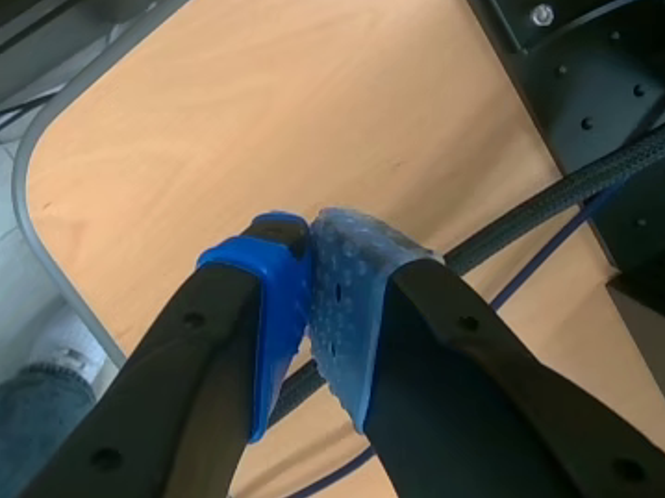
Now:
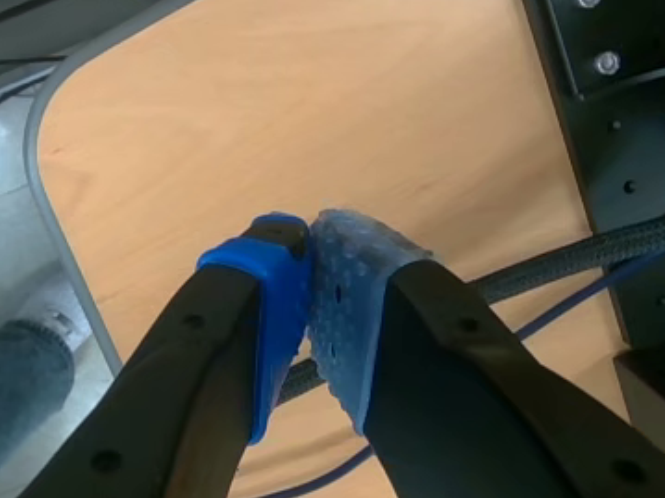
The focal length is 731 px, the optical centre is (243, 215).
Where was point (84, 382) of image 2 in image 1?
hidden
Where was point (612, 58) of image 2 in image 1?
[545, 10]
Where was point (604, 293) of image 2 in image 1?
[584, 226]
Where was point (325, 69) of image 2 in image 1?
[282, 75]
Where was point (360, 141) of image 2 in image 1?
[329, 135]
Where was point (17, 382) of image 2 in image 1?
[44, 425]
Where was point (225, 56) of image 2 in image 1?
[185, 83]
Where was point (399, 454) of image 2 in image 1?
on the gripper
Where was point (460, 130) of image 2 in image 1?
[419, 105]
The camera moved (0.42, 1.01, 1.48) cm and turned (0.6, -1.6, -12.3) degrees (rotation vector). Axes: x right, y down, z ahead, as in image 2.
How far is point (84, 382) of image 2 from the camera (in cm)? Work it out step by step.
In image 1: hidden, so can't triangulate
Depth ≈ 114.2 cm
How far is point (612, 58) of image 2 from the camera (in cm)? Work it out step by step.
In image 1: (545, 10)
Lens distortion: small
Without the rotation = (545, 10) rotated by (-0.6, 1.6, 12.3) degrees = (605, 87)
Disparity in y = 87 − 58 = 29 px
Pixels from centre = 87 − 215 = -128 px
Depth = (focal length × move down − pixels from centre × move ahead) / disparity = (731 × 1.01 − (-128) × 1.48) / 29 = (738.31 − (-189.44)) / 29 = 927.75 / 29 = 32.0 cm
